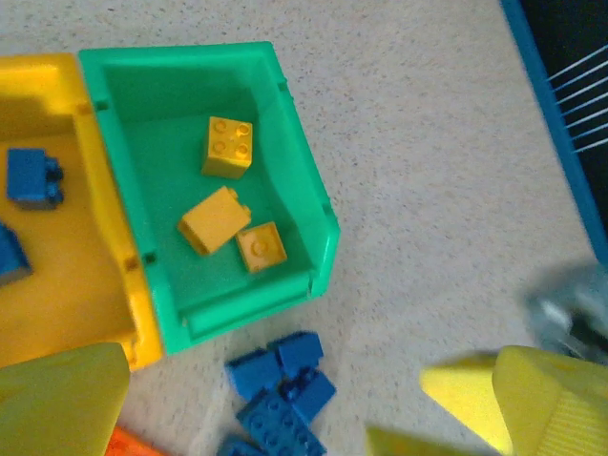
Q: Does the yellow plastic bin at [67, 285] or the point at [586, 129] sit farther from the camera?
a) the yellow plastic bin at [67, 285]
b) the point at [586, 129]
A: b
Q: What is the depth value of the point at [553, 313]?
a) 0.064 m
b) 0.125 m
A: b
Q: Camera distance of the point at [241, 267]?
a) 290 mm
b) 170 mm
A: a
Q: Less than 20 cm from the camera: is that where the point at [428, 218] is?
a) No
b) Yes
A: a
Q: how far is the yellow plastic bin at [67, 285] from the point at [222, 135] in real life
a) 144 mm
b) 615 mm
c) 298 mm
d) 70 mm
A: a
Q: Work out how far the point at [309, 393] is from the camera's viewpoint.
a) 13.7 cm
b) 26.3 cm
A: b
